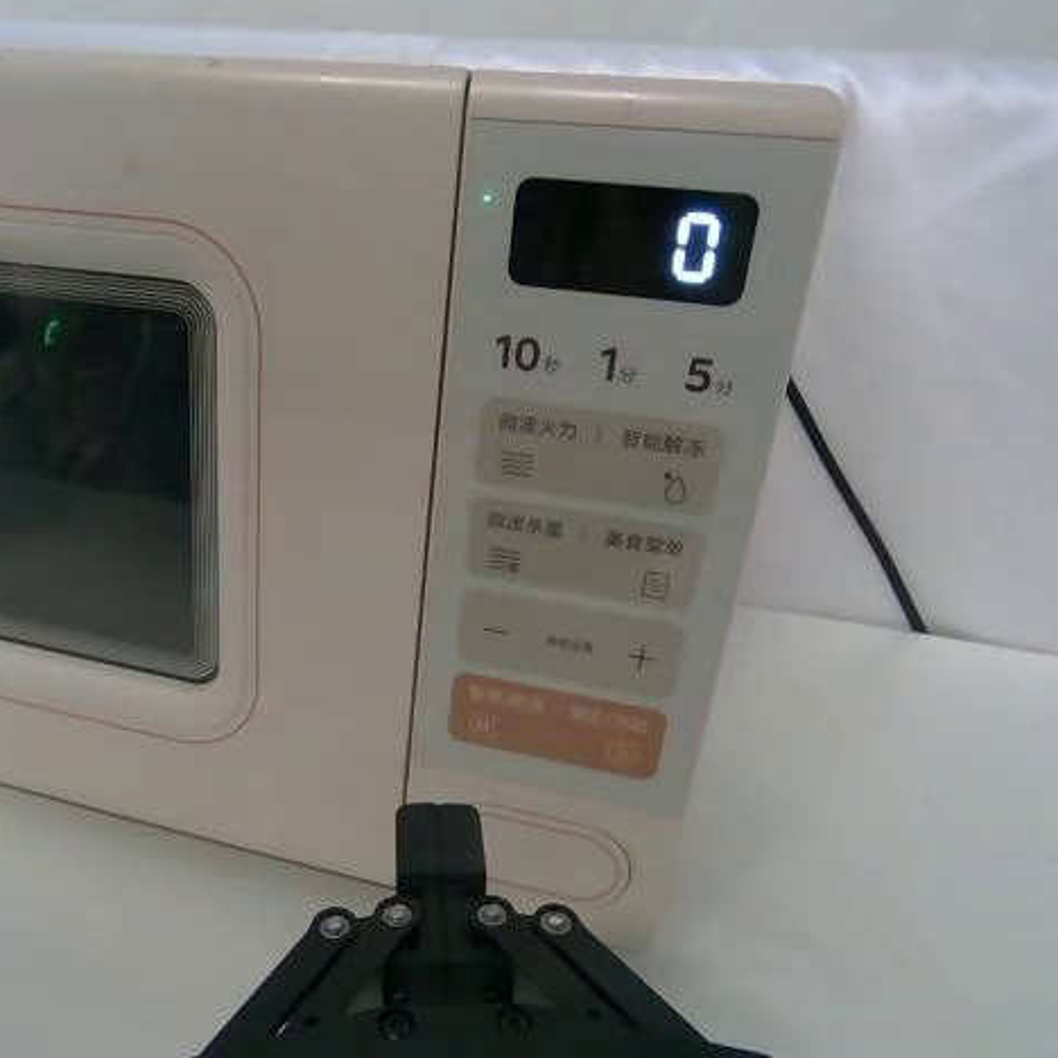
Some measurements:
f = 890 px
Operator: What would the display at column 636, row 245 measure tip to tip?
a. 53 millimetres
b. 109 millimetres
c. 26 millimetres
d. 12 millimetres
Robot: a
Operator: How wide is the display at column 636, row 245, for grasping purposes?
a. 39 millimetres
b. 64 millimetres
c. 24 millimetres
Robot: c
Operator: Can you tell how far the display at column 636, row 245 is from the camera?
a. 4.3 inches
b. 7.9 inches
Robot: b
